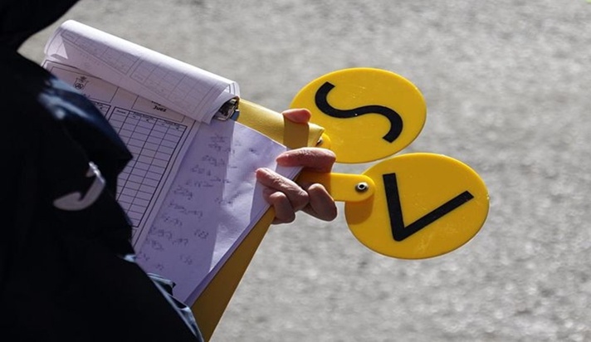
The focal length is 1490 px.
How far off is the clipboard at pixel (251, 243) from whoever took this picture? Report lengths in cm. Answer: ~145cm
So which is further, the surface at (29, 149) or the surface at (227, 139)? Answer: the surface at (227, 139)
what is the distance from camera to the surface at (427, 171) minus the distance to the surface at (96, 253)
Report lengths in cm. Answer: ~37cm
